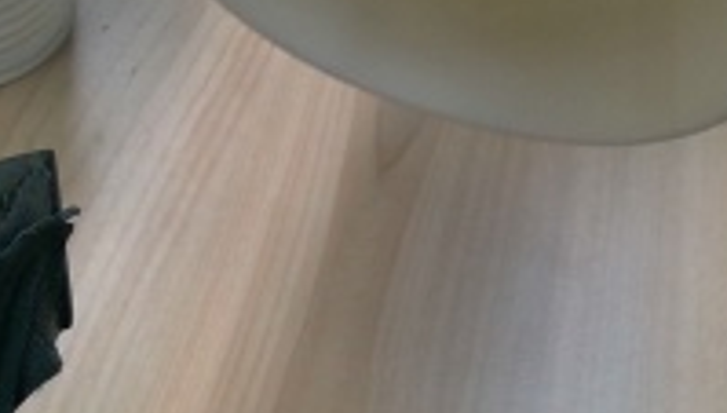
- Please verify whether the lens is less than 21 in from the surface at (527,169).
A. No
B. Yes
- B
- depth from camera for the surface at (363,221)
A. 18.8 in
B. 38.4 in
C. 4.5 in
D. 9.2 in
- D
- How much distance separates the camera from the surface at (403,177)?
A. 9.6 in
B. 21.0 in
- A
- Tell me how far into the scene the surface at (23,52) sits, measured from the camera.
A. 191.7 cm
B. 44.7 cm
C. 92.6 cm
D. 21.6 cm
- D
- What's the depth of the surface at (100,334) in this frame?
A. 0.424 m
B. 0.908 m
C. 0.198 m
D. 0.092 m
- C
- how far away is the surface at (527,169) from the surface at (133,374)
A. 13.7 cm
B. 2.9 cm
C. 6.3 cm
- A
